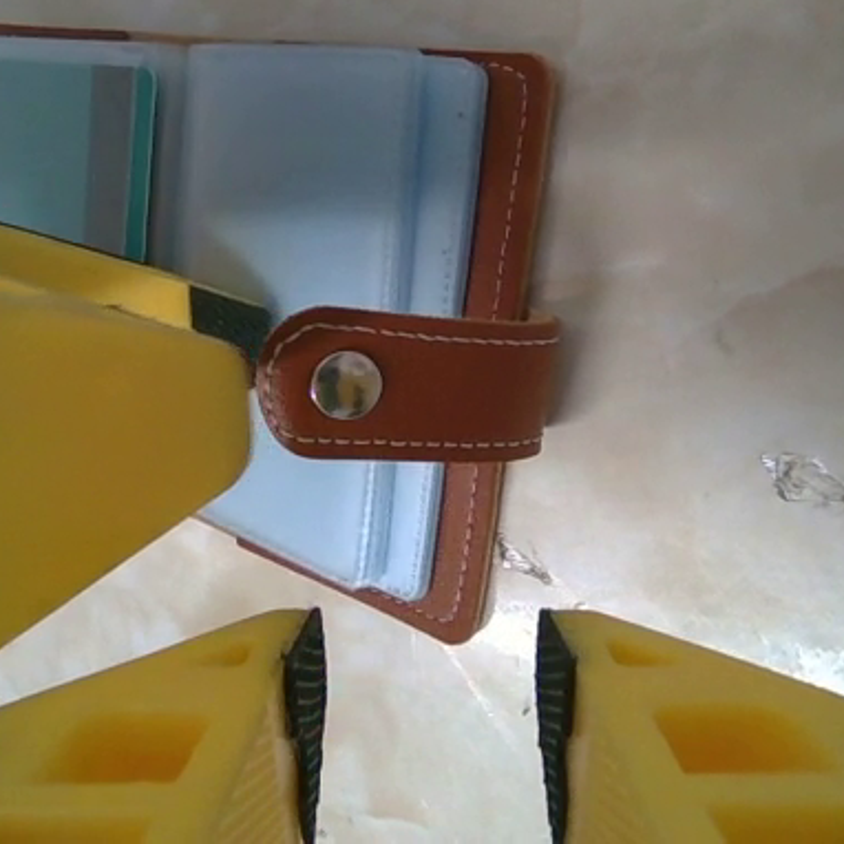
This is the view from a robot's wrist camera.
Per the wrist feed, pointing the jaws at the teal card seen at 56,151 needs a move up.
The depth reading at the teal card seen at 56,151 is 7.7 in.
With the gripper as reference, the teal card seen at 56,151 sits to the left.
